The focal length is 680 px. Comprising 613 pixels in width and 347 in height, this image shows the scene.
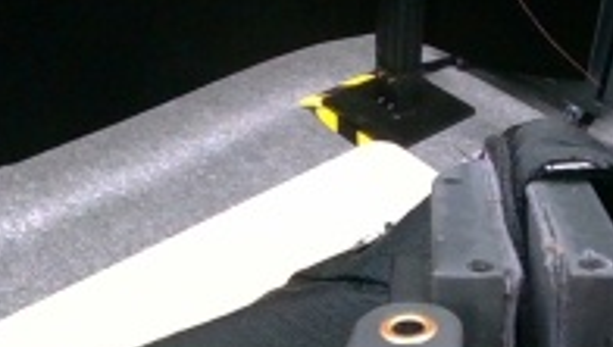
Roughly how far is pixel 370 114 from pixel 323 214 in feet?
4.122

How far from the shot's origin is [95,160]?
1703mm

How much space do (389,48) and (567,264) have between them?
1696 mm

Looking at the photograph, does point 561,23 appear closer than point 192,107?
Yes

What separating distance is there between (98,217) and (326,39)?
70.3 centimetres

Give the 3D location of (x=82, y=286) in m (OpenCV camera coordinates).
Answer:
(-0.154, 0.080, 0.522)

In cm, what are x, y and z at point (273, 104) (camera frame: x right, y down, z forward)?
(-7.8, -18.4, 186.2)

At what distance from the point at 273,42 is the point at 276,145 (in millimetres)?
253

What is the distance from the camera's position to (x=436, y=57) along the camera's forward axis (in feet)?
6.484

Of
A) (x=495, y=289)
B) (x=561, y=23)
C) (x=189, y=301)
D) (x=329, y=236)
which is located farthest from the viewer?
(x=561, y=23)

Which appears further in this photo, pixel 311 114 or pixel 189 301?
pixel 311 114

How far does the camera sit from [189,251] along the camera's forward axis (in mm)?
540

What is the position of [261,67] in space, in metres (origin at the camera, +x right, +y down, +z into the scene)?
(-0.118, -0.301, 1.985)

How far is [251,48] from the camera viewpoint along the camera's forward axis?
66.14 inches

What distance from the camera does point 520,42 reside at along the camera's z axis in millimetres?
1621

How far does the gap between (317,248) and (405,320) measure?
1.512 ft

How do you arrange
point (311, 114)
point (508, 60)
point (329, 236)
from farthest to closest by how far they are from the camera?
point (311, 114)
point (508, 60)
point (329, 236)

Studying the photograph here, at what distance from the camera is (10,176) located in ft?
5.480

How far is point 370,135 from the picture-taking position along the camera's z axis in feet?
5.638

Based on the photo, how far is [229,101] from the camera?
73.93 inches

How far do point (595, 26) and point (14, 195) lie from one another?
1340mm

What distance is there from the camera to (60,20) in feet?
4.539

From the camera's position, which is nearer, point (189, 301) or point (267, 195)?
point (189, 301)
